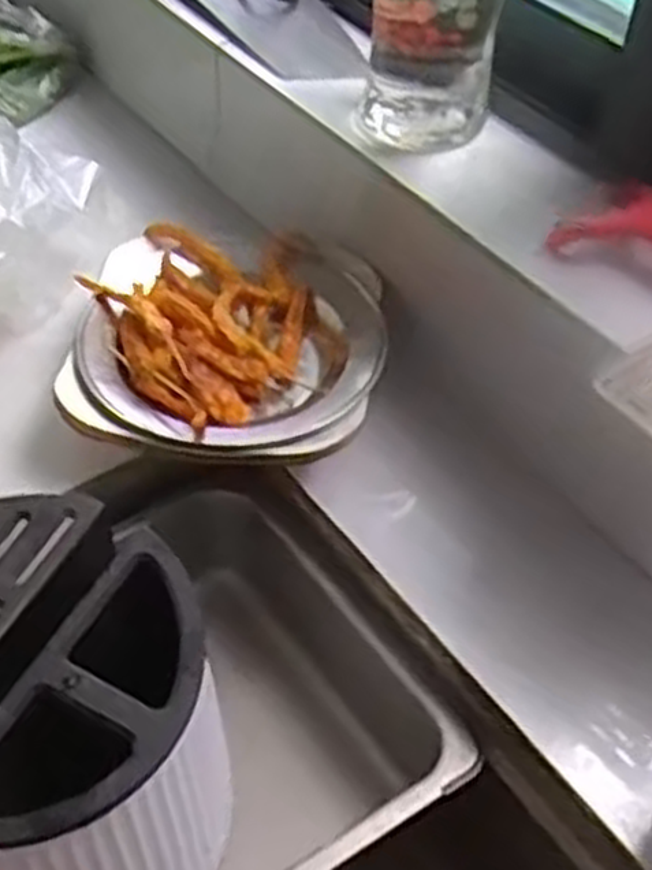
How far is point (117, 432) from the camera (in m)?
0.659
